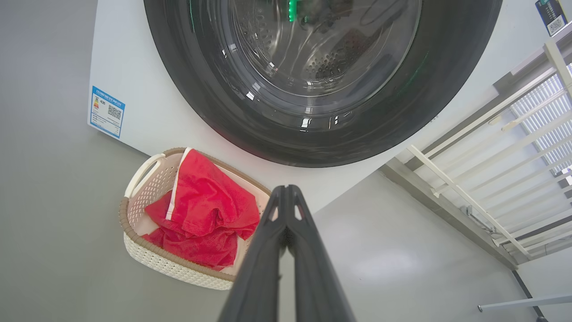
Input: Depth-wise, which is further back, point column 375, row 289 or point column 466, row 84?
Output: Point column 375, row 289
Input: Point column 135, row 86 is how far from the camera?
Output: About 0.415 metres
Input: Which is more close to camera, point column 506, row 123 or the white railing at column 452, row 186?
Output: Point column 506, row 123
Input: what's the gap in depth from point column 519, row 52 to point column 508, row 158
Output: About 1.133 metres
Input: Estimate how far from the lens point column 163, row 299 is.
Output: About 0.398 metres
Input: If I drew a straight line from point column 508, row 158 to the white railing at column 452, row 186, how long would it be?
Output: About 0.409 metres
Input: Compute the norm of the vector from point column 506, row 123 to point column 375, row 289.
Output: About 1.428 metres
